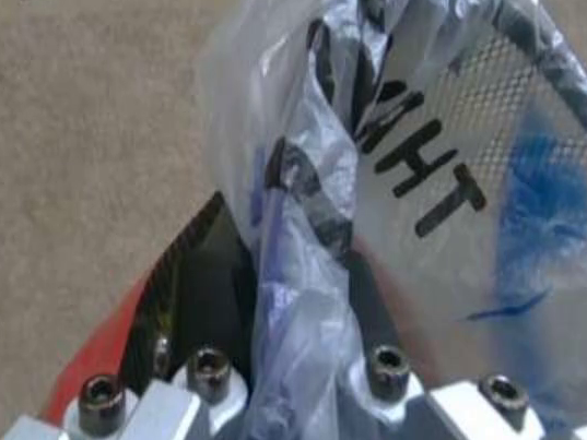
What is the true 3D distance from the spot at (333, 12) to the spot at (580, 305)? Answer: 0.141 metres
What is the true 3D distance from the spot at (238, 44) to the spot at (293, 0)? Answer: 0.017 metres
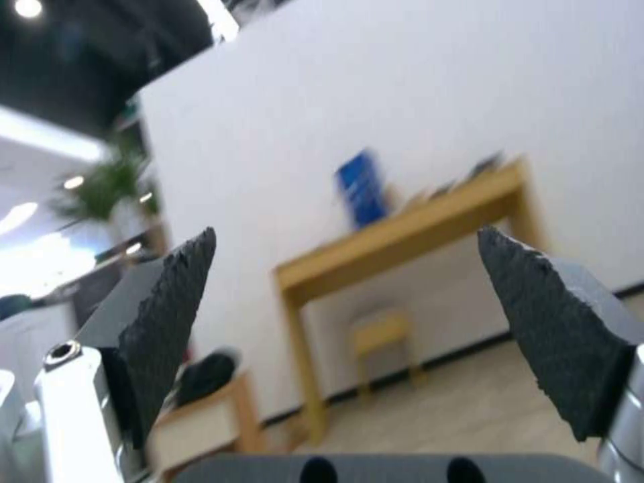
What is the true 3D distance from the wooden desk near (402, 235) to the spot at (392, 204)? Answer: 0.391 metres
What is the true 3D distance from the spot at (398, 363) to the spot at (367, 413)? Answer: 0.356 metres
